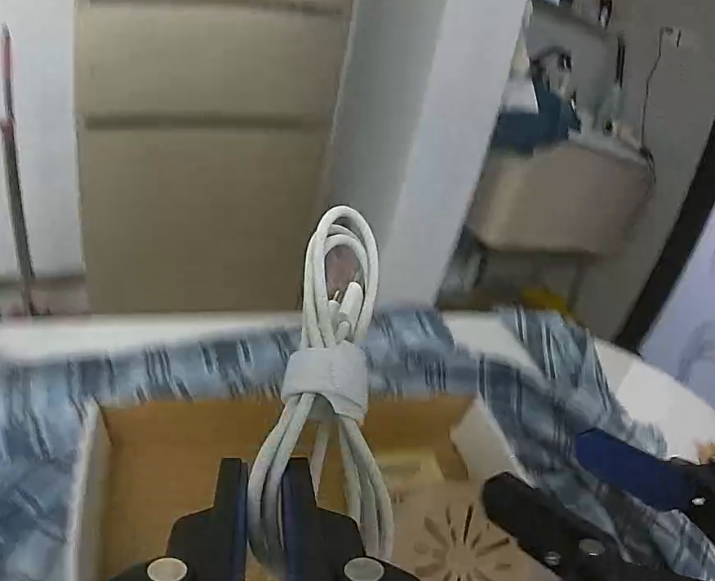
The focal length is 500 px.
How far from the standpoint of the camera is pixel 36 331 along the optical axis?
324 mm

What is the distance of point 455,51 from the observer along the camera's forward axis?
1.120 meters

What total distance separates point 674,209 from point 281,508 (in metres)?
2.107

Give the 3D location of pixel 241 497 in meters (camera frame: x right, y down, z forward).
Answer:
(-0.024, 0.045, 0.100)

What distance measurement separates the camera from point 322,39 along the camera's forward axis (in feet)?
2.996

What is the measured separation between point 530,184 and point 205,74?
97.3 cm

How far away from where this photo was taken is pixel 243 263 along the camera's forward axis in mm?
1142

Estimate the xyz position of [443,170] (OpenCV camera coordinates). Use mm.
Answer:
(237, -321, 1315)

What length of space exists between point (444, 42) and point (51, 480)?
1.187 m

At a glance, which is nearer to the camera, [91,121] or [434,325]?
[434,325]

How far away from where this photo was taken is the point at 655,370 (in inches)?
20.49

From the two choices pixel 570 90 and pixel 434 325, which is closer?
pixel 434 325

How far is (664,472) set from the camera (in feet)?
0.545

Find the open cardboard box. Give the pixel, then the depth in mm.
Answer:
[92,486], 206 mm

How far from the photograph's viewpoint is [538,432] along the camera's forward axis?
13.90 inches

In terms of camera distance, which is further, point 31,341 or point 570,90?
point 570,90

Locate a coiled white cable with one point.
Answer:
(329,396)

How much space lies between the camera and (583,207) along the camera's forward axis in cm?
157.1

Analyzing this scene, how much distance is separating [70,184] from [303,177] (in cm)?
77.9
